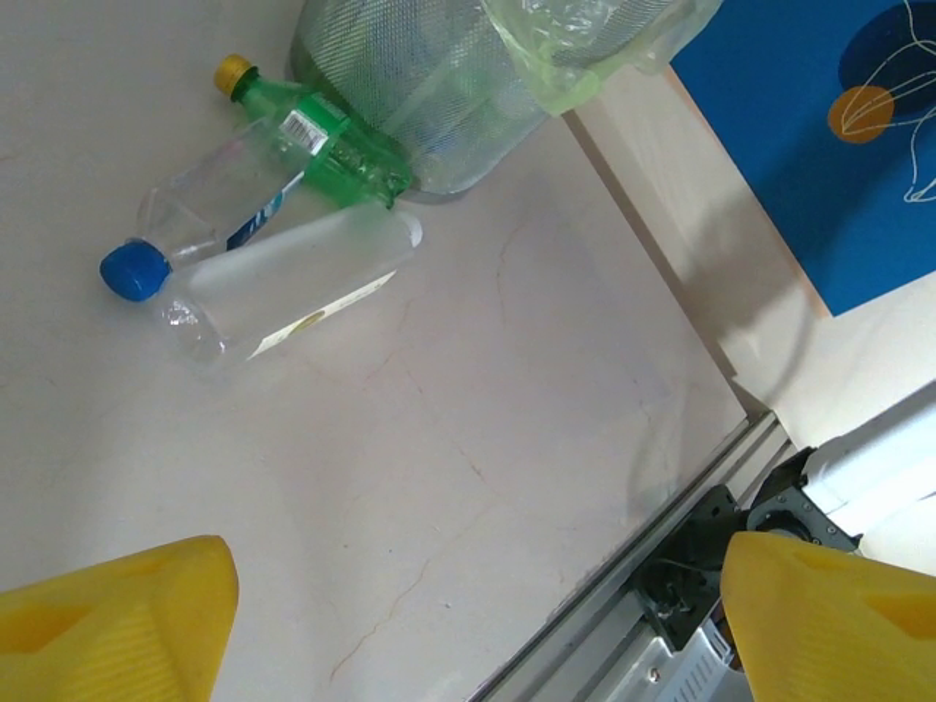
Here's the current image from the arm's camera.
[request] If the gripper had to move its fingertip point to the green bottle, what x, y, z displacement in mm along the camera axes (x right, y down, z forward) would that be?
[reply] (-88, -178, 349)
